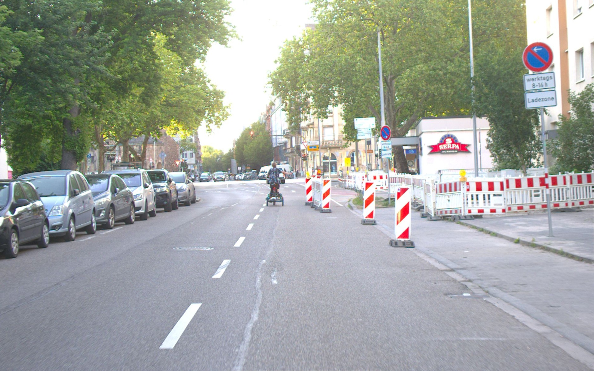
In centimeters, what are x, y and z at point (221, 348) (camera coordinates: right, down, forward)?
(-63, 141, 896)

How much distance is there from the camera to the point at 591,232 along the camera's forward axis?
20.9 metres

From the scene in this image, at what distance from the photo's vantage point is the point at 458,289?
13.4 meters

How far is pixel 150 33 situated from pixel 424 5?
1253 inches

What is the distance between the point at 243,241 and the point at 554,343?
43.8 ft

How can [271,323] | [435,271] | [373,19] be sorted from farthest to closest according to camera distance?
[373,19]
[435,271]
[271,323]

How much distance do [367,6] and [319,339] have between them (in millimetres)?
64837

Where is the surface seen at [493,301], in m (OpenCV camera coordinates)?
(2.30, 1.38, 12.25)

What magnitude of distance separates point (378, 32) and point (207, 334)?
6896 centimetres

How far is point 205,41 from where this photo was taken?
45.5 m

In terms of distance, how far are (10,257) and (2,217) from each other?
865 millimetres

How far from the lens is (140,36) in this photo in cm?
4599

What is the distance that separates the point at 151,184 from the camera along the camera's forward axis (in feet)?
112

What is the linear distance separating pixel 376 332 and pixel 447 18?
6590 centimetres

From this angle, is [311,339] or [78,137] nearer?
[311,339]

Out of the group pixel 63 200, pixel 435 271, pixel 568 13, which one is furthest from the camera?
pixel 568 13

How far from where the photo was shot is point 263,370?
26.4 feet

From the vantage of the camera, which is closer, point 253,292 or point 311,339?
point 311,339

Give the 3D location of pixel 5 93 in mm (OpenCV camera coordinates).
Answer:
(-9370, -2846, 34331)

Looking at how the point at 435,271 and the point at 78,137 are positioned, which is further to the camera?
the point at 78,137

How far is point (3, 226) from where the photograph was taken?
63.0 feet

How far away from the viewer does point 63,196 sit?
23671 millimetres

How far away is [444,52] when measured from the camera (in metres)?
75.4
